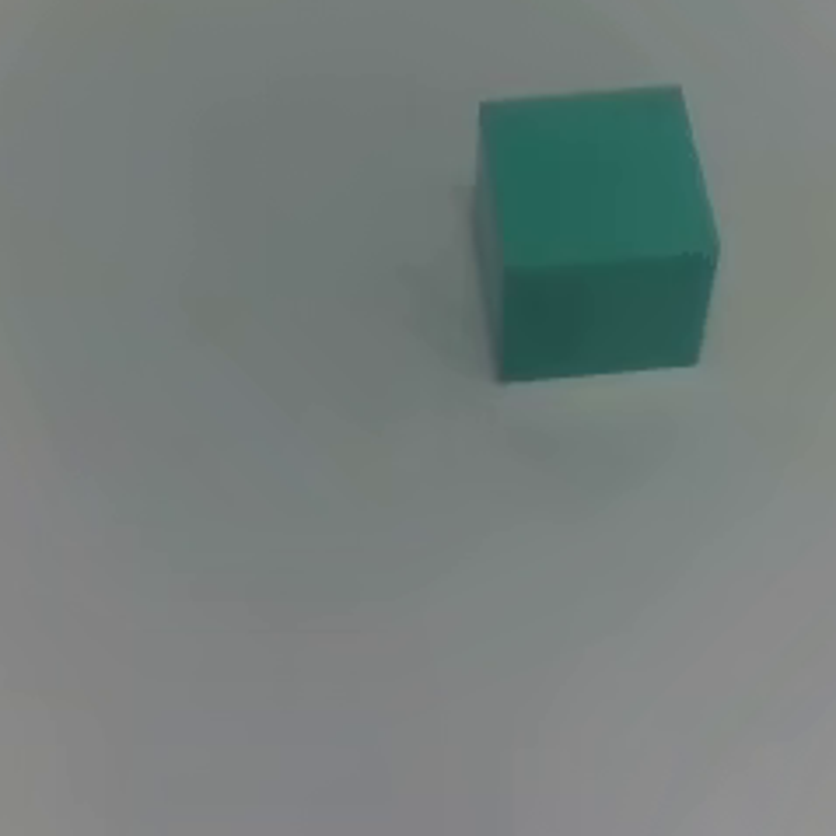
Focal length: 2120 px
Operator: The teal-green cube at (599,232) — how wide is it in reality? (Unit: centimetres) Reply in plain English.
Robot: The teal-green cube at (599,232) is roughly 4.3 centimetres across.
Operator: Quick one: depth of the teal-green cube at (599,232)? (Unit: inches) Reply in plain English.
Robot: In camera coordinates, the teal-green cube at (599,232) has a depth of 15.5 inches.
